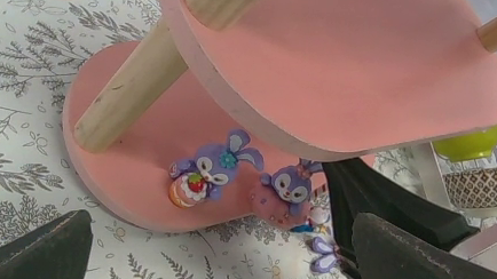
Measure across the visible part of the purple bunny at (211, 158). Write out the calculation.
Physical size ≈ 3.4 cm
Endpoints: (204, 145), (226, 183)
Size in pixels = √((226 − 204)² + (183 − 145)²) = 44 px
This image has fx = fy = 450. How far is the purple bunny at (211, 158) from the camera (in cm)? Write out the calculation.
Distance from the camera = focal length × physical size / size in pixels = 450 × 3.4 / 44 = 34.8 cm
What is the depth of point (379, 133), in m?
0.27
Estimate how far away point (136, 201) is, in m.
0.35
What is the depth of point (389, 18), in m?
0.34
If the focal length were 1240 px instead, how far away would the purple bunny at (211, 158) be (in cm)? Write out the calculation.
Distance from the camera = focal length × physical size / size in pixels = 1240 × 3.4 / 44 = 95.8 cm
